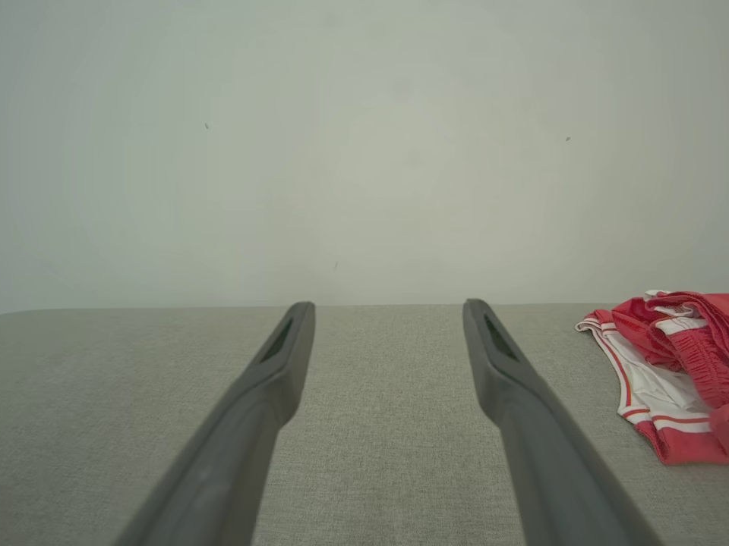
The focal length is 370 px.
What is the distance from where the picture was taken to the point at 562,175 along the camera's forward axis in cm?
57.2

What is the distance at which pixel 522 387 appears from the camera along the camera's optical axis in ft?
0.253

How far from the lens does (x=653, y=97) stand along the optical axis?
0.517 m

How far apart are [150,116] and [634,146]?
2.548 feet

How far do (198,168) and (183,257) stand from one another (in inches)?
6.65

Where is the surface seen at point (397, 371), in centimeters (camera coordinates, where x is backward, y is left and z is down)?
(-34.1, -3.1, 9.3)

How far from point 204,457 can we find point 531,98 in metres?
0.631

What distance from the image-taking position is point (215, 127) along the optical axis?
2.103ft

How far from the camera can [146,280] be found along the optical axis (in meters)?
0.754

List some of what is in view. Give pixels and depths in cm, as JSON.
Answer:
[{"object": "garment", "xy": [721, 371], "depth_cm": 22.9}]

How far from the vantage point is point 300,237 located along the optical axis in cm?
67.7

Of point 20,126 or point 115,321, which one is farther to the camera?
point 20,126

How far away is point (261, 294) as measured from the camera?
28.58 inches

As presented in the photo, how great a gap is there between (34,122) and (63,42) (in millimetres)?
149

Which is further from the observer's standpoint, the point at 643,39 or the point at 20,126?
the point at 20,126

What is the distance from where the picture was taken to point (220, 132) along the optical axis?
643 mm

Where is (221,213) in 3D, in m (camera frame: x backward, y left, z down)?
(-0.688, 0.250, -0.104)
